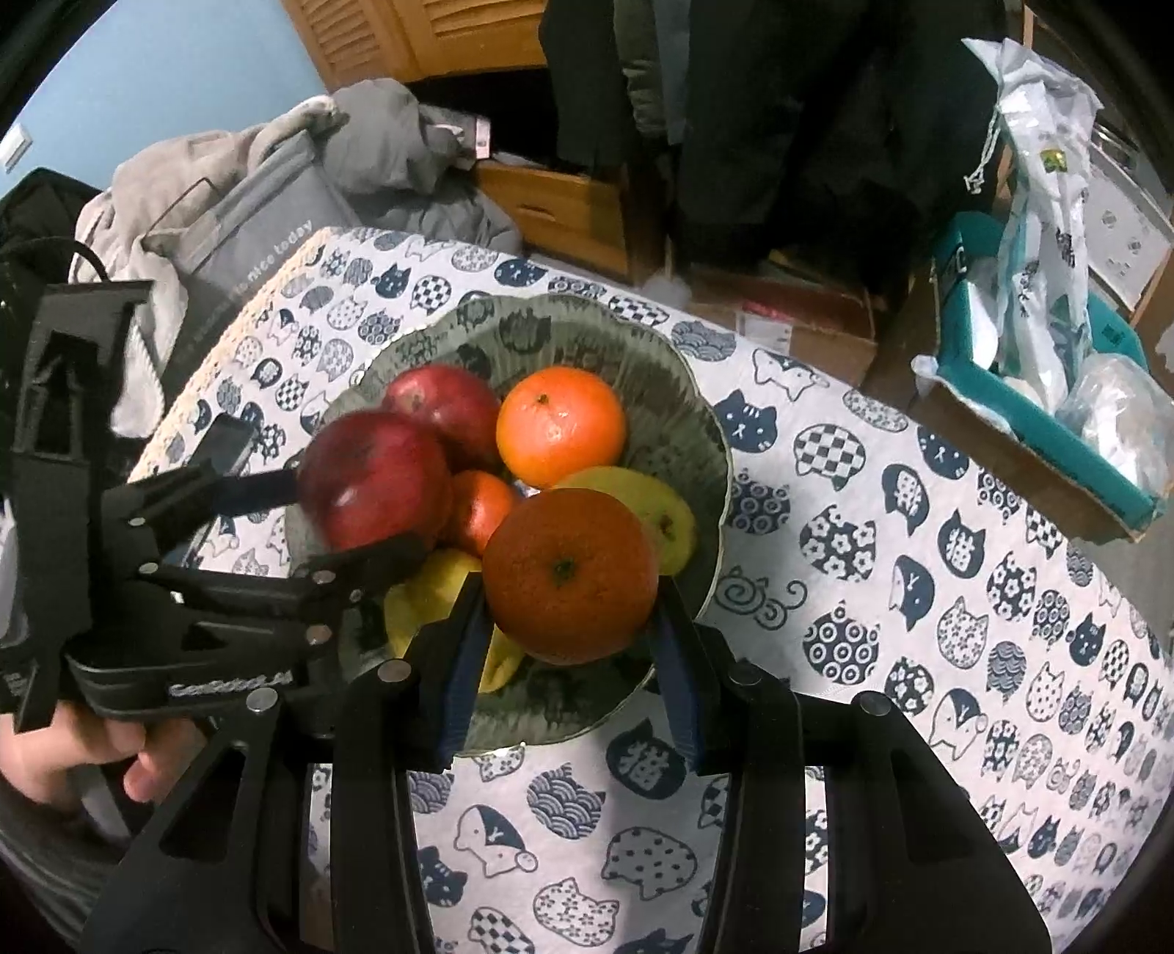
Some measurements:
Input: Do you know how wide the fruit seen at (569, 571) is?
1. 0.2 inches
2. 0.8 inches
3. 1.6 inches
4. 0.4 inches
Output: 3
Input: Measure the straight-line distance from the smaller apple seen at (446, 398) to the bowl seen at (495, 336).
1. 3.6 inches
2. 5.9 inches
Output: 1
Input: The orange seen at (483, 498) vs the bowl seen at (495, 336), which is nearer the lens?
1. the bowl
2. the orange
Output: 2
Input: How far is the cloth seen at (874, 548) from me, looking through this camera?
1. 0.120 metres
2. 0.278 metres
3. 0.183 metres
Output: 3
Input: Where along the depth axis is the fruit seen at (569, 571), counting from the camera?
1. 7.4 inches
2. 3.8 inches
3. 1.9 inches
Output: 2
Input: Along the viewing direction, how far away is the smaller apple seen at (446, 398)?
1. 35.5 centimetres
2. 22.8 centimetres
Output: 2
